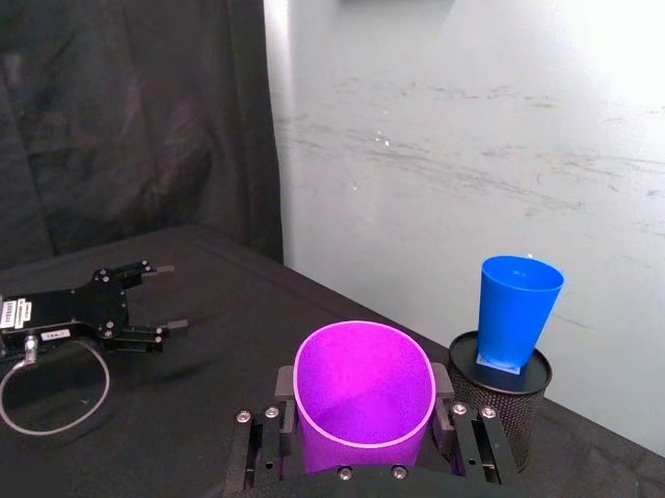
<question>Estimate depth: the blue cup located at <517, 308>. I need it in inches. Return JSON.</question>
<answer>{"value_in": 12.4}</answer>
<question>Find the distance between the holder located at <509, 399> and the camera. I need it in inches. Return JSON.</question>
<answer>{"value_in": 12.5}</answer>
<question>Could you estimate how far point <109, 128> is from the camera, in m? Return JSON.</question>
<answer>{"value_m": 0.752}</answer>
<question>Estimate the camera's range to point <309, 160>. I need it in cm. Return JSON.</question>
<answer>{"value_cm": 102.5}</answer>
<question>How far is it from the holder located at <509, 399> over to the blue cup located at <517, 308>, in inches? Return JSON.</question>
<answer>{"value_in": 2.8}</answer>
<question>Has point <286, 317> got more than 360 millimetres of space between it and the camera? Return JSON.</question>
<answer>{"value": true}</answer>
